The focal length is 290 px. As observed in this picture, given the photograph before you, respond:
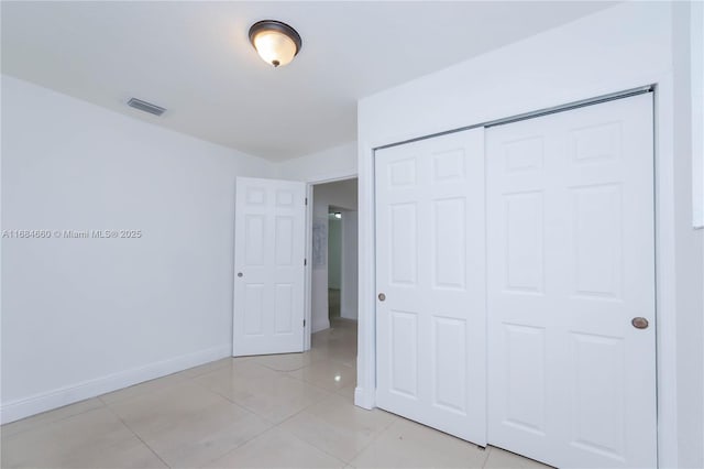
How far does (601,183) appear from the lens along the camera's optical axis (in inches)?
62.6

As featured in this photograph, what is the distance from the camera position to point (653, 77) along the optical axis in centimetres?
145

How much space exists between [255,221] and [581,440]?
351 cm

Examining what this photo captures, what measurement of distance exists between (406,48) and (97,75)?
2.29 metres

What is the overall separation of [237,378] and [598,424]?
9.48ft

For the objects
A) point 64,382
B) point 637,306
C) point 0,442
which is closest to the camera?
point 637,306

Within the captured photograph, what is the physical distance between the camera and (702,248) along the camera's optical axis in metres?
1.11

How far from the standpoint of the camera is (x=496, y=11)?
1.58m

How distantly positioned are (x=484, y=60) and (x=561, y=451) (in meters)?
2.46

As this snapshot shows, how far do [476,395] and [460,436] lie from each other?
313 millimetres

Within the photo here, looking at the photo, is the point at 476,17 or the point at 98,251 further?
the point at 98,251

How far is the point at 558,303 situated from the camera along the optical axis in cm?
170

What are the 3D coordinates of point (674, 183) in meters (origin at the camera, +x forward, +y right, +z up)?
(1.39, 1.56, 0.25)

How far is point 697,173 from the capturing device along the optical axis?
116cm

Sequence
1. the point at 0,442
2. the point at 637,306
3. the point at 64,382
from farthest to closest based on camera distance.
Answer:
the point at 64,382
the point at 0,442
the point at 637,306

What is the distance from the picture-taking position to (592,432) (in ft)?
5.21

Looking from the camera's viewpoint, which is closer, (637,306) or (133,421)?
(637,306)

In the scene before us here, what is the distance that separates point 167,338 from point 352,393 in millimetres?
2048

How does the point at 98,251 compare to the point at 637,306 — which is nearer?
the point at 637,306

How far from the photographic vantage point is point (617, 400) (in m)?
1.53

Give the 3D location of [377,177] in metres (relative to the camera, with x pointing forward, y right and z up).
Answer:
(2.39, 0.21, 0.47)

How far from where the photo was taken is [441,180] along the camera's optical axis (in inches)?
81.8

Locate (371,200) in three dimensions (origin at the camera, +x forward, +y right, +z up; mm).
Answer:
(2393, 160, 279)
